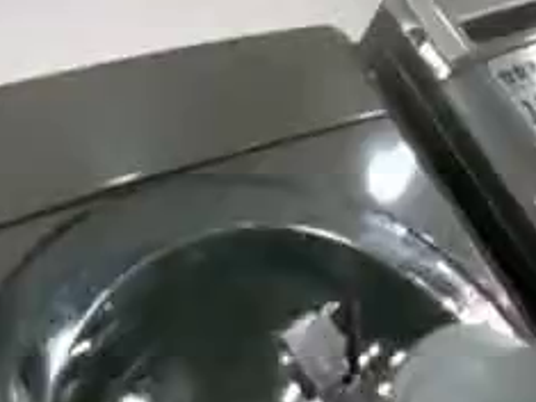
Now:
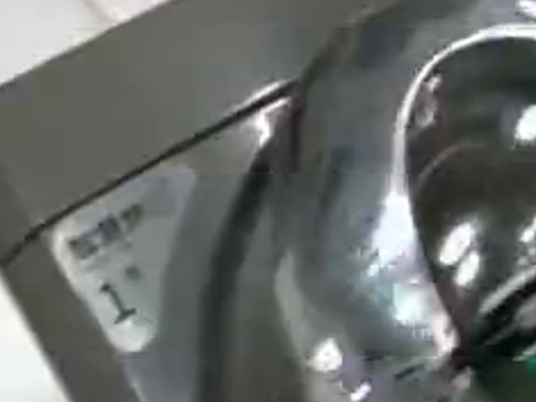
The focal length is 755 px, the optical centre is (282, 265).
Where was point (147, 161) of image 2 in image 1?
out of view
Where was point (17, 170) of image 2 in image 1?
out of view
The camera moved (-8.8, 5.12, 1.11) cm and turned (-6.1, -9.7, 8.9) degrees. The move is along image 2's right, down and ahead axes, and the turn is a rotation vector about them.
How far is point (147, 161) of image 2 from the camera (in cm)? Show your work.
Same point in image 1: out of view, so can't triangulate
Depth: about 59.5 cm
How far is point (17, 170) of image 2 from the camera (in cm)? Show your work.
Same point in image 1: out of view, so can't triangulate
Depth: about 57.6 cm
